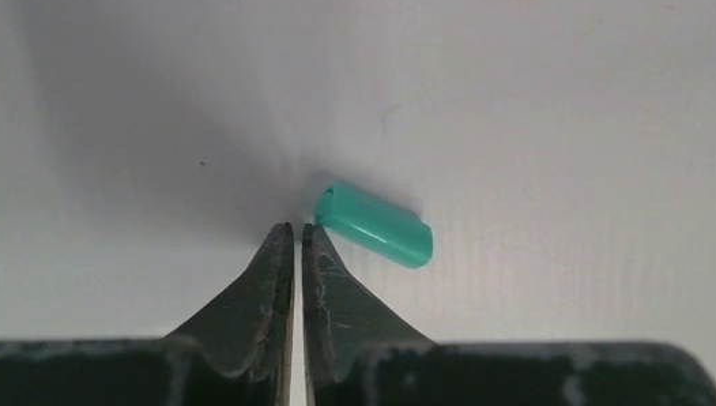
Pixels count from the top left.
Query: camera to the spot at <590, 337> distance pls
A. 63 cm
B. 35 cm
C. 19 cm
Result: C
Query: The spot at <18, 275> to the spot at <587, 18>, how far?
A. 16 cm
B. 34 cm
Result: A
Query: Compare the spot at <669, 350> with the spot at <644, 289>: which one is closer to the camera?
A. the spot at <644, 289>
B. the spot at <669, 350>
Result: B
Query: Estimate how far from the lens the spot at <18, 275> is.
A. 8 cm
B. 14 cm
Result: B
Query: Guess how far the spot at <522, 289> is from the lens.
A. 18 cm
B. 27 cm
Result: A
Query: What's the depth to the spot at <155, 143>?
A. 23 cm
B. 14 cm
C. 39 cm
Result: B
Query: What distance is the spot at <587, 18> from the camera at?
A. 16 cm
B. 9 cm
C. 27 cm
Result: A
